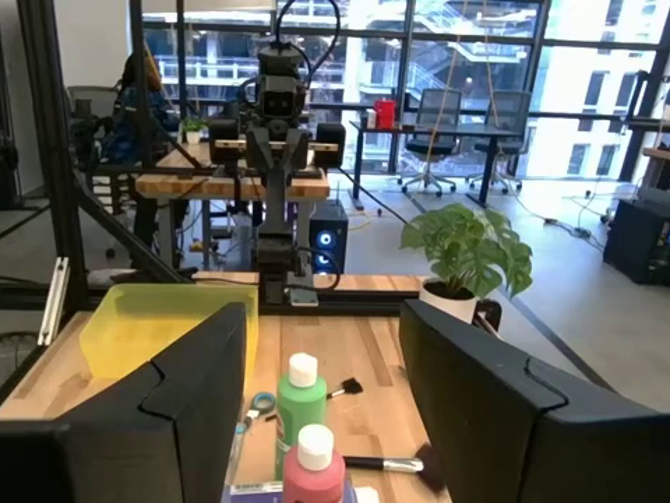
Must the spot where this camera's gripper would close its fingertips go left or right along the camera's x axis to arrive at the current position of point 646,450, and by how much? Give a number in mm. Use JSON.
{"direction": "right", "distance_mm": 32}

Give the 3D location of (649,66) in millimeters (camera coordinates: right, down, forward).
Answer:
(3189, -1887, 4937)

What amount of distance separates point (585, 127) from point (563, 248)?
6.738ft

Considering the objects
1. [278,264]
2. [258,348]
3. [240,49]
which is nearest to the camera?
[258,348]

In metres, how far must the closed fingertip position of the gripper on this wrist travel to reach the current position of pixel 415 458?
0.507

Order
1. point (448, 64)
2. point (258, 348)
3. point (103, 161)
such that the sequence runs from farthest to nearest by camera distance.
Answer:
point (448, 64), point (103, 161), point (258, 348)

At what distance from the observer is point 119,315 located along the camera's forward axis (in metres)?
0.755

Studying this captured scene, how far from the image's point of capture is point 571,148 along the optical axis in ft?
17.036

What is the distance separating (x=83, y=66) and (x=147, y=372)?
4208 mm

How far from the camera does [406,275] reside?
1.027 meters

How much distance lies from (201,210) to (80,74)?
1.737 metres

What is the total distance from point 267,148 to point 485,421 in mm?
544

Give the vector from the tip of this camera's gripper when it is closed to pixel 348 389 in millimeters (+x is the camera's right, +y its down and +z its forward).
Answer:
(18, 180, 550)

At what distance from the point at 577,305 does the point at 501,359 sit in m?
3.172

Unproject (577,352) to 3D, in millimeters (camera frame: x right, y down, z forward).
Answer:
(1212, 511, 2414)

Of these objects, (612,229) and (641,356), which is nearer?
(641,356)

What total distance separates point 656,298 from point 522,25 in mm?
3087

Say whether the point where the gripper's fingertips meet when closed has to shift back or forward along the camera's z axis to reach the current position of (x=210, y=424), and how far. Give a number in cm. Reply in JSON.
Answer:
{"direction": "back", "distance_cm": 3.8}

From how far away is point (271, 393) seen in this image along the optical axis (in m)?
0.637

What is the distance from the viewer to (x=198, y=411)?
66 mm

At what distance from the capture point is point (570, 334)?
2.583 m

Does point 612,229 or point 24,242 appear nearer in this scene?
point 24,242

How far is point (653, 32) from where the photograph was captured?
4.839 m

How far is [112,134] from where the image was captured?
189.6 centimetres

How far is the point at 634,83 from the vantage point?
4943 mm

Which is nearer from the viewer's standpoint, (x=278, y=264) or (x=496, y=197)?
(x=278, y=264)

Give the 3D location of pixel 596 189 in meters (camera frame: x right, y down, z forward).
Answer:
(2.781, -0.666, 5.140)
